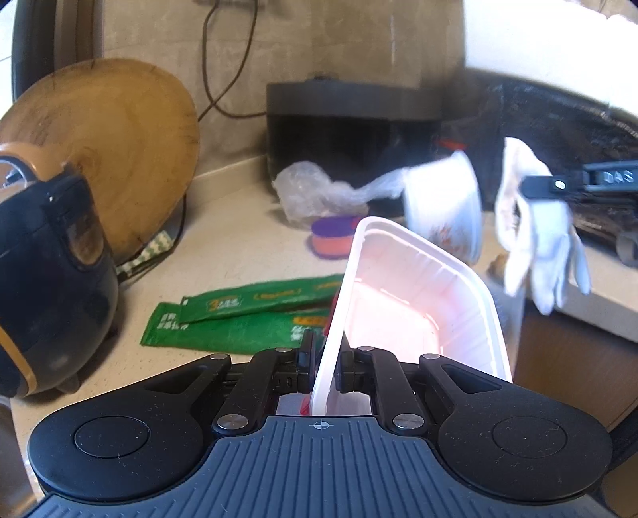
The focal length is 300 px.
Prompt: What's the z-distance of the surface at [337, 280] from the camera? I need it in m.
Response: About 0.325 meters

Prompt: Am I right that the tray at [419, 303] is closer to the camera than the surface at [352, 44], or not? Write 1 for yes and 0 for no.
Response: 1

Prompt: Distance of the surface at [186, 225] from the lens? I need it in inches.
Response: About 19.7 inches

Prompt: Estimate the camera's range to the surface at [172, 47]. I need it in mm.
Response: About 400 millimeters

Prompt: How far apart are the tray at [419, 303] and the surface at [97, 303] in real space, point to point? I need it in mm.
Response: About 280 millimeters

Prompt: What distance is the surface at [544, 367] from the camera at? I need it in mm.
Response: About 411 millimeters

